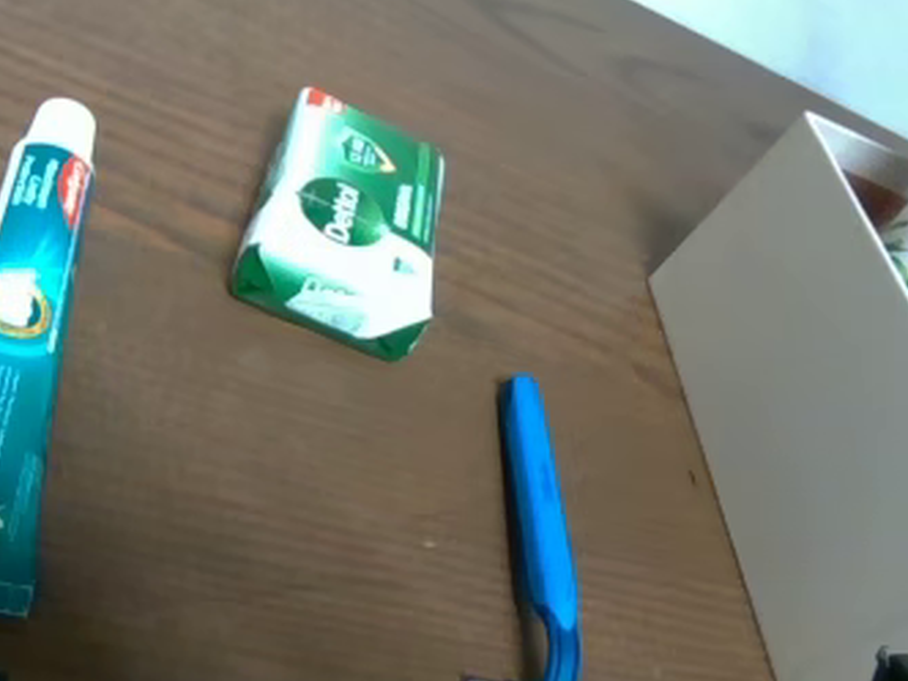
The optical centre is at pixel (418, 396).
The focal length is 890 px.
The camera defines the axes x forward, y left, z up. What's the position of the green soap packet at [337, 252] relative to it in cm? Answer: (25.5, 2.4, 4.1)
